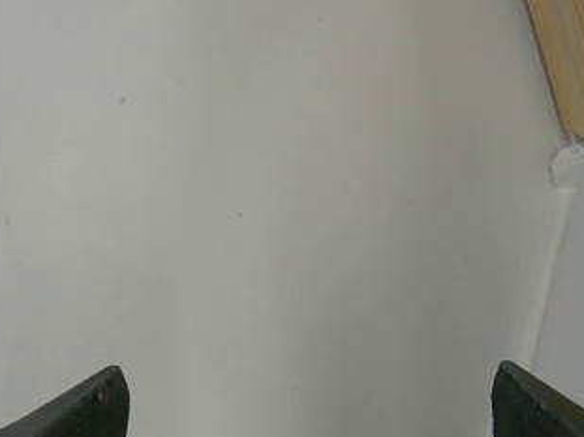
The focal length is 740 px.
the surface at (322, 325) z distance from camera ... 45.7 centimeters
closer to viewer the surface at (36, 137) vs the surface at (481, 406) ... the surface at (481, 406)
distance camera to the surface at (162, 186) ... 49.7 centimeters
